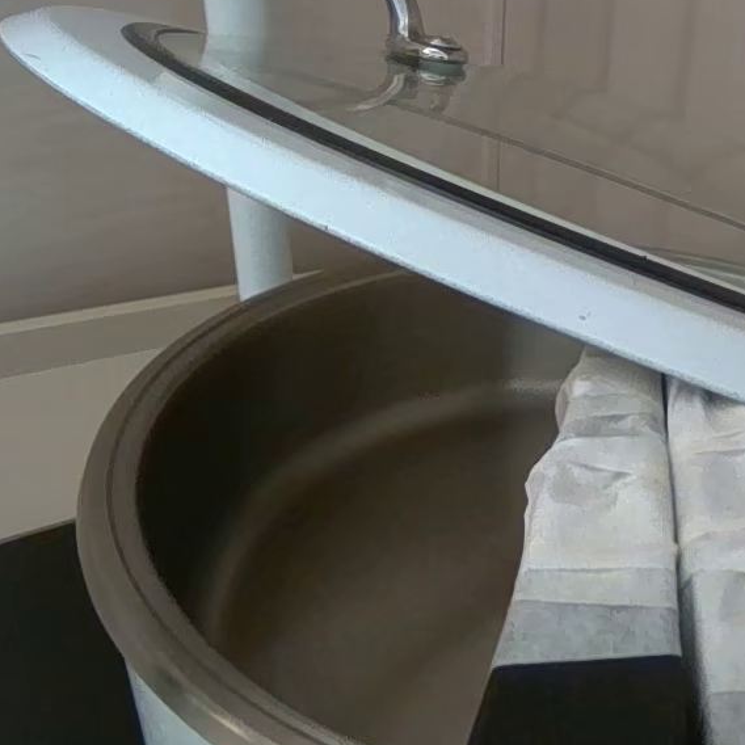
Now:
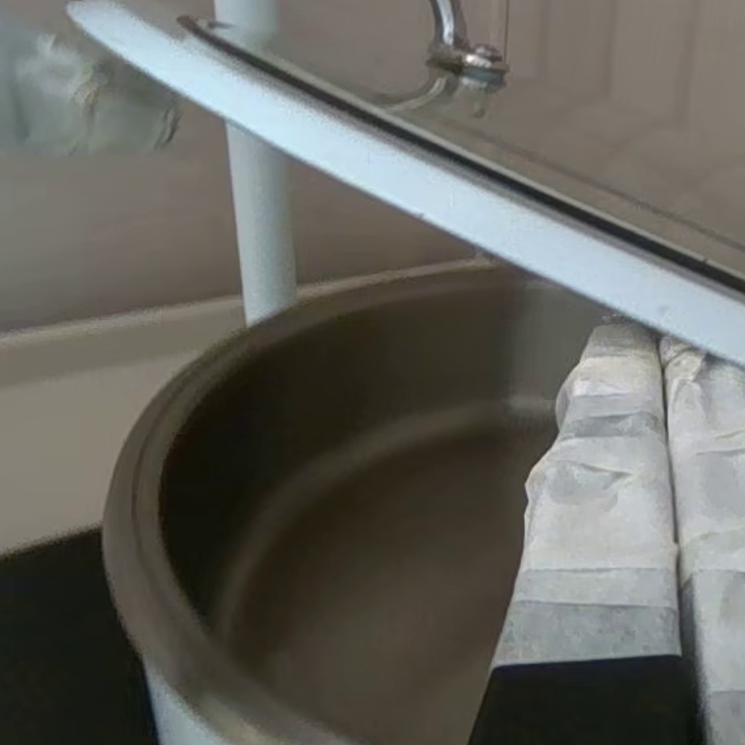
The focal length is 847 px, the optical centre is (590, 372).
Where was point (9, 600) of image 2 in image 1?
out of view
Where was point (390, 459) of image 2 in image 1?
[387, 445]
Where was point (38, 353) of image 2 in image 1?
[29, 343]
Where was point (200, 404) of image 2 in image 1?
[185, 387]
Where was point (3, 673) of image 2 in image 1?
out of view
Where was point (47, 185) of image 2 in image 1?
[36, 171]
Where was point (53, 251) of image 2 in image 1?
[43, 239]
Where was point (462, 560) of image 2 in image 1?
[462, 548]
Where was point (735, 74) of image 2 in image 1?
[738, 45]
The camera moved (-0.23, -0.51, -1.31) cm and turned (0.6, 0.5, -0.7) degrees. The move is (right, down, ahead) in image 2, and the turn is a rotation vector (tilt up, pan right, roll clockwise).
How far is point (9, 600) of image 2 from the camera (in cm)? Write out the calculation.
Same point in image 1: out of view, so can't triangulate
Estimated depth ≈ 34.9 cm
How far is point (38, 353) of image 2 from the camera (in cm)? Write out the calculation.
Same point in image 1: (29, 343)
Lens distortion: small
Corrected for the turn = (29, 343) rotated by (-0.6, -0.5, 0.7) degrees = (19, 345)
Disparity in x = 19 - 38 = -19 px
Pixels from centre = 19 - 590 = -571 px
Depth = (focal length × move right - pixels from centre × move ahead) / disparity = (847 × (-0.23) - (-571) × (-1.31)) / (-19) = (-194.81 - 748.01) / (-19) = -942.82 / (-19) = 49.6 cm
